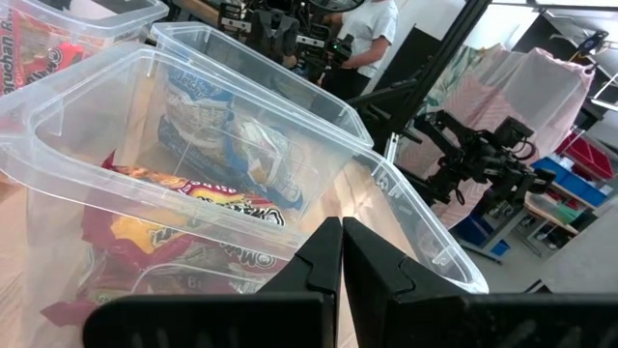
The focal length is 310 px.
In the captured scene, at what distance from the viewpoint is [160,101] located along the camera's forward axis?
288 millimetres

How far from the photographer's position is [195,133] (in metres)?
0.307

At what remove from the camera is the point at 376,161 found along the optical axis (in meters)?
0.324

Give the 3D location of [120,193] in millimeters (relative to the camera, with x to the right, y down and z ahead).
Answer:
(-80, 7, 130)

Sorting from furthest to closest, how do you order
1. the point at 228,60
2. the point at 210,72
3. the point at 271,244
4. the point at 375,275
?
the point at 228,60, the point at 210,72, the point at 271,244, the point at 375,275

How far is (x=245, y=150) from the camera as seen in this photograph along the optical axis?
0.324 meters

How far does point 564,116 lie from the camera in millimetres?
2487

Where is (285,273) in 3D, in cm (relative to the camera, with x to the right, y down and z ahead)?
(-0.6, 2.0, 6.6)

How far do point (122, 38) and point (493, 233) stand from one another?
4.186 metres

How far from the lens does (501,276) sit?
3.457 meters

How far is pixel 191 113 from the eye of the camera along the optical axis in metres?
0.293

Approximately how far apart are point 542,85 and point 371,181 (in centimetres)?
315.1

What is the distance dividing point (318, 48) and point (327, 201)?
29.5 cm

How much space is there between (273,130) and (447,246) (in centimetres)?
18.4

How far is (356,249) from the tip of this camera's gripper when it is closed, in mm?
28

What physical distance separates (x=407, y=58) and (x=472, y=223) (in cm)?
240.5

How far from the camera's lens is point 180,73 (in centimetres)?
27.6

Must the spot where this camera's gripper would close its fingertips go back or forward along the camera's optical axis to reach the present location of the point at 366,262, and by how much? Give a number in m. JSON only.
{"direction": "back", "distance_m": 0.036}

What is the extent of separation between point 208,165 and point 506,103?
3352 millimetres

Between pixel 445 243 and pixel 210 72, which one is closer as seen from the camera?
pixel 445 243

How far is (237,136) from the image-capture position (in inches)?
12.28

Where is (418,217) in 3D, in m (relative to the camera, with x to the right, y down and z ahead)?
(0.092, 0.034, 0.269)

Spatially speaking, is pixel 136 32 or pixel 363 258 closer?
pixel 363 258

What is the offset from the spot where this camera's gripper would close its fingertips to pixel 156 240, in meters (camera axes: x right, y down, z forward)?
(-0.090, 0.013, 0.050)

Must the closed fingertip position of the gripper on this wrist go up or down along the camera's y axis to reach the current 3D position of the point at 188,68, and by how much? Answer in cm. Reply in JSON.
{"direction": "up", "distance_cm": 11.5}

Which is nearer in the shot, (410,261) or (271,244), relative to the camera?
(410,261)

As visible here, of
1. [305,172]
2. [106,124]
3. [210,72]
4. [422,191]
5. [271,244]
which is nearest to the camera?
[271,244]
